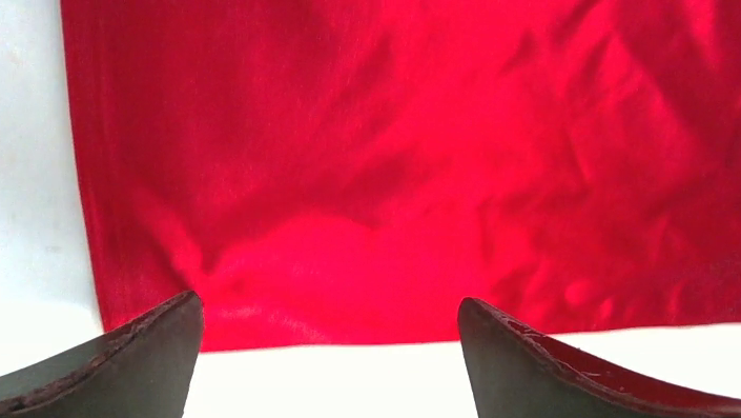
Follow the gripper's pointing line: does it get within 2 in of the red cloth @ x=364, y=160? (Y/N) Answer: Y
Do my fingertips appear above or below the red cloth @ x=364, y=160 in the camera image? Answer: below
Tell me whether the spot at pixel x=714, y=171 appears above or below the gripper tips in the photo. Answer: above
